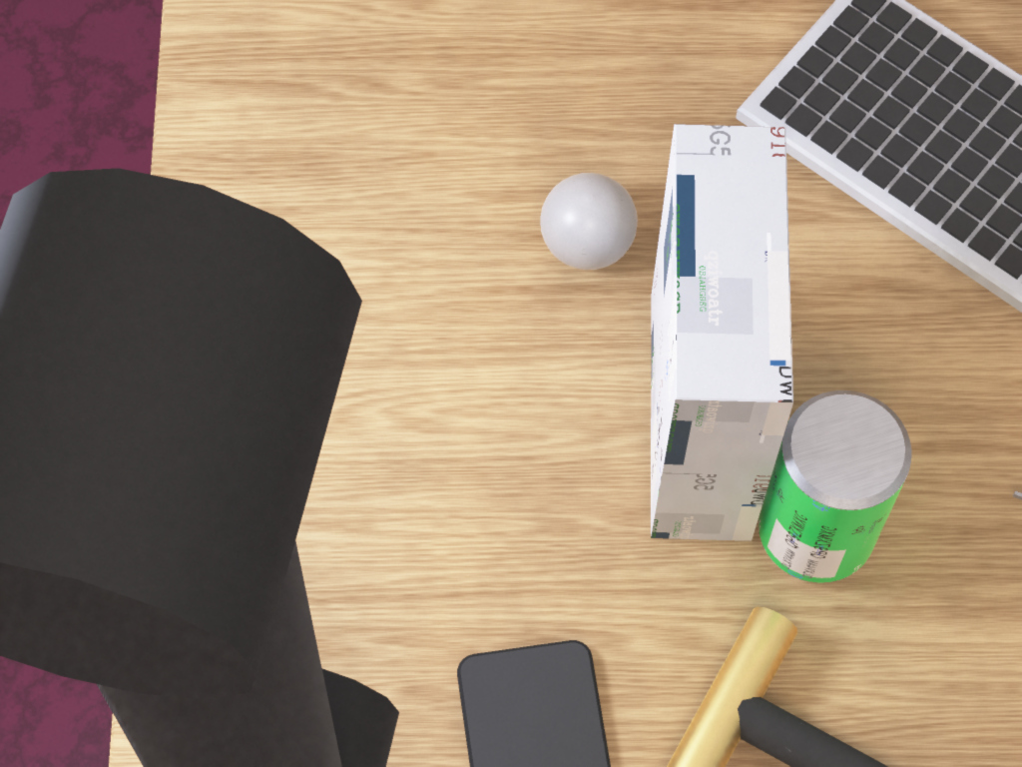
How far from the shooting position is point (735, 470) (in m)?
1.083

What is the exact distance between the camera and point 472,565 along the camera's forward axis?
3.846ft

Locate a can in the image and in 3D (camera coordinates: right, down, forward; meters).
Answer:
(833, 485), at (0.163, 0.052, 1.061)

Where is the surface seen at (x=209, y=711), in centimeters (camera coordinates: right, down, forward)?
(-9.5, 10.3, 65.9)

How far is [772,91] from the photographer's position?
1279mm

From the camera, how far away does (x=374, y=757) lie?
36.72 inches

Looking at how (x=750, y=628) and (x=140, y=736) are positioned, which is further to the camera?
(x=750, y=628)

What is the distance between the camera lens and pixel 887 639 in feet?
3.788

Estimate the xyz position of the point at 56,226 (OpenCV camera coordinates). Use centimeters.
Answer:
(-11.5, -4.0, 53.1)

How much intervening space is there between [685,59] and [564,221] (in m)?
0.169

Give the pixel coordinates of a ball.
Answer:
(589, 221)

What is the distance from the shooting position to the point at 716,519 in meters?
1.148

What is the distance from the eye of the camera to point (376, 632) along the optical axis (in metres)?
1.156

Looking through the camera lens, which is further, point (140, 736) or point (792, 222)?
point (792, 222)

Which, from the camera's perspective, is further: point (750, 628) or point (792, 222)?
point (792, 222)

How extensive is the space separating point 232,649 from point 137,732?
20.7 centimetres

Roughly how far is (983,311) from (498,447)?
0.298 metres

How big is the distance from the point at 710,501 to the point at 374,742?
0.893 feet

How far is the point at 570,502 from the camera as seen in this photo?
118.8cm
